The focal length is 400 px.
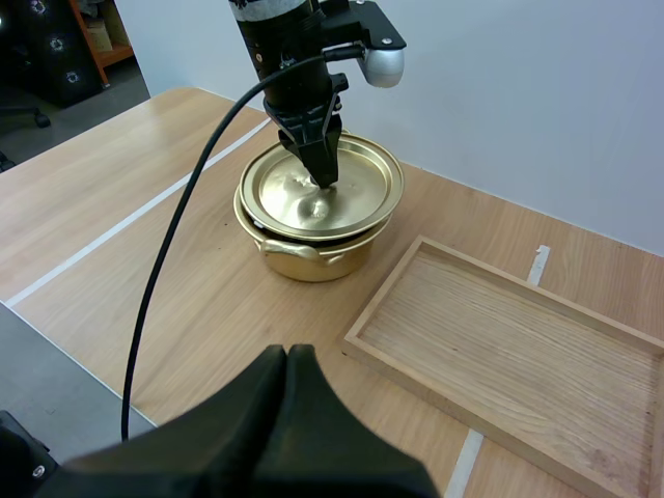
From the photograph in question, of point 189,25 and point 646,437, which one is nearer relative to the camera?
point 646,437

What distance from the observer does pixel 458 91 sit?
18.71 inches

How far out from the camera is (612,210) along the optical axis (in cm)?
46.7

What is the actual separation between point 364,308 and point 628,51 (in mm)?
343

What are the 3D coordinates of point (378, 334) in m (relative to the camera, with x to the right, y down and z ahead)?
(0.041, 0.077, 0.381)

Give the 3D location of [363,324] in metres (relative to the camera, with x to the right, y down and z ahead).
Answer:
(0.027, 0.066, 0.372)

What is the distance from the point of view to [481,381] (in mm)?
351

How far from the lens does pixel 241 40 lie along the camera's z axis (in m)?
0.599

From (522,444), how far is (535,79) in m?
0.357

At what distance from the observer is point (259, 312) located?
405mm

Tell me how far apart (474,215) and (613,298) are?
17.6 cm

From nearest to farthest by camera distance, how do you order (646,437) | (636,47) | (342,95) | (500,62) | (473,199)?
(646,437) < (636,47) < (500,62) < (473,199) < (342,95)

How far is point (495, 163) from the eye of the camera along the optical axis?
20.04 inches

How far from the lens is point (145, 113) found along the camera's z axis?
66.1 cm

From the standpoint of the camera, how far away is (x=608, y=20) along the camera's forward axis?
1.178 feet

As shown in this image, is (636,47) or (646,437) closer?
(646,437)

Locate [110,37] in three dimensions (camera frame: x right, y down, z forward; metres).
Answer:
(-1.229, -1.181, 2.182)

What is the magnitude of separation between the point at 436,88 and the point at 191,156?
351 millimetres

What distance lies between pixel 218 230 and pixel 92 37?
2.219 metres

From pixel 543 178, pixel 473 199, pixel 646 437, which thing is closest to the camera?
pixel 646 437

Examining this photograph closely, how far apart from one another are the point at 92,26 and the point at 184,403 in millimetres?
2400

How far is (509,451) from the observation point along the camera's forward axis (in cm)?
31.9
